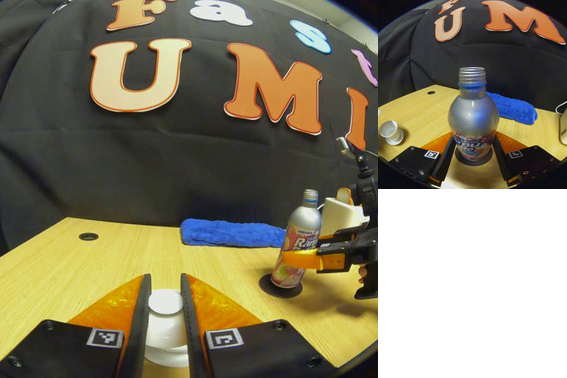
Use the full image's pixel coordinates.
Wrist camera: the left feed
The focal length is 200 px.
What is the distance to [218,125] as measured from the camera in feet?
1.92

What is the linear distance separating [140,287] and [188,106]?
581 millimetres

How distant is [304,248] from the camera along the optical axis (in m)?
0.27

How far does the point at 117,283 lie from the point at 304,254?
32.5 cm

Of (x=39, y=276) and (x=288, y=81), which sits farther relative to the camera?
(x=288, y=81)

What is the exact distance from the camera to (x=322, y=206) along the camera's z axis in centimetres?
64.4

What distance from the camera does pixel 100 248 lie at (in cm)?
45.5

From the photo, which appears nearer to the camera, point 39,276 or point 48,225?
point 39,276

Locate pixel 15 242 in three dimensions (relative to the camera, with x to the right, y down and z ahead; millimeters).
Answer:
(-674, 233, 526)

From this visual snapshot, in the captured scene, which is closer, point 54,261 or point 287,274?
point 287,274

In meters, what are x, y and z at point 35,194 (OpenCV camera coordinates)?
(-0.550, 0.019, 0.561)

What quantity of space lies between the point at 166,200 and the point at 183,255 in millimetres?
237

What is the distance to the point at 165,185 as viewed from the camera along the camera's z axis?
2.092 ft

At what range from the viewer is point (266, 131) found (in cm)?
58.2

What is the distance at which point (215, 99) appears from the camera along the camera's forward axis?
1.832 feet

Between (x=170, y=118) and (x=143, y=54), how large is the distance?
291 mm

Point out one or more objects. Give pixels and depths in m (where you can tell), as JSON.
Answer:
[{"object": "coaster", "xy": [278, 292], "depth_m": 0.298}, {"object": "water bottle", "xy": [297, 246]}, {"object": "table", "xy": [64, 277], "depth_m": 0.284}, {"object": "teacup lid", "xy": [166, 323], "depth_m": 0.089}]

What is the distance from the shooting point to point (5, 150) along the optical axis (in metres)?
0.45
